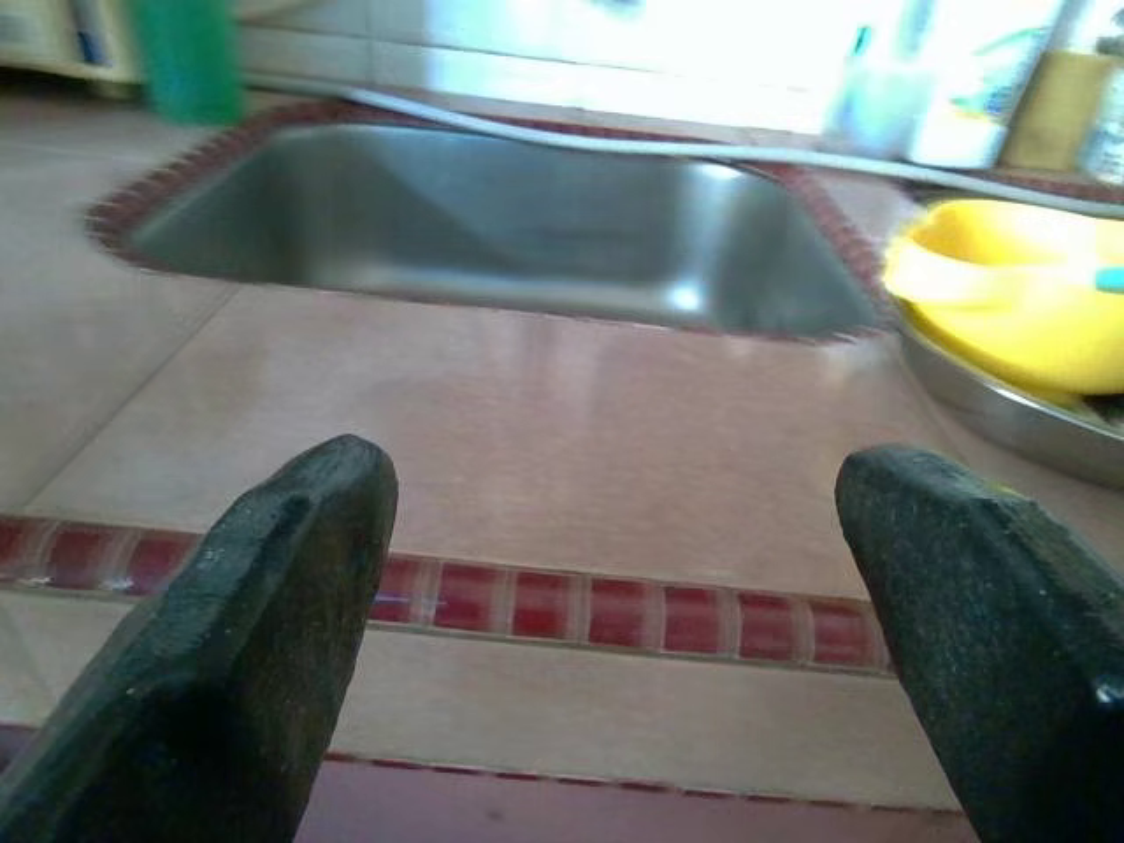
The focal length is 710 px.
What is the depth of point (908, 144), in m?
0.585
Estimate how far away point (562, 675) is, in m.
0.186
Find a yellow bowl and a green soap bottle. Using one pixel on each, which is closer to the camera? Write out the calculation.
Yellow bowl: pixel (993, 276), depth ≈ 25.4 cm
Green soap bottle: pixel (185, 36), depth ≈ 45.9 cm
Compare the depths: 25.4 < 45.9
Answer: yellow bowl
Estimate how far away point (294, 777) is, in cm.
7.1
